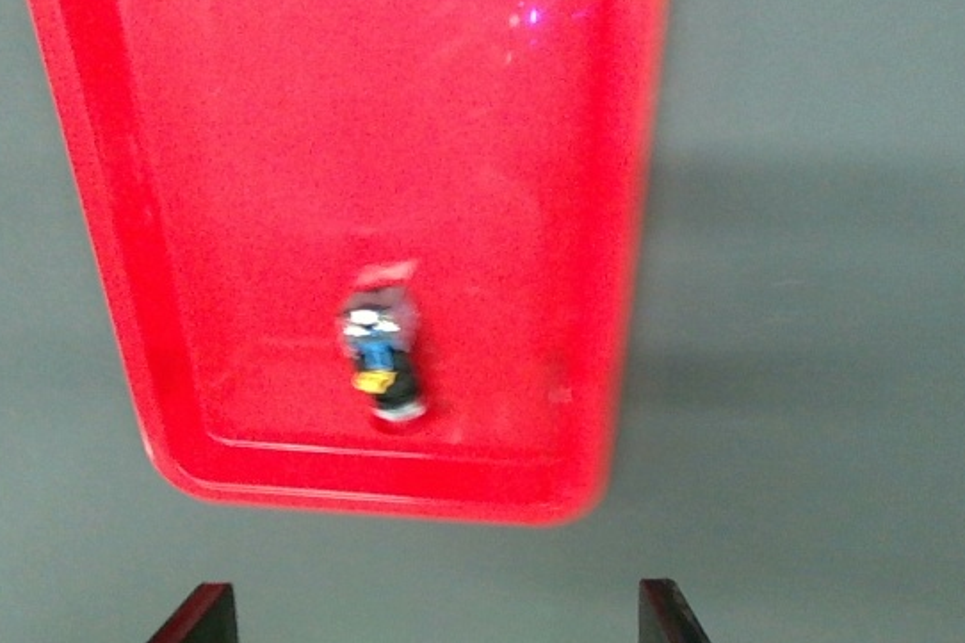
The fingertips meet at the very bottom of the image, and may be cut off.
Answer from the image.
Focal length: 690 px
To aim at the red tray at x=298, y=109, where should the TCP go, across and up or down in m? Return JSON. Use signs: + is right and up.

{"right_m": -0.080, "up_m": 0.170}

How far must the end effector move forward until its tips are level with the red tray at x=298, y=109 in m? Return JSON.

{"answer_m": 0.183}

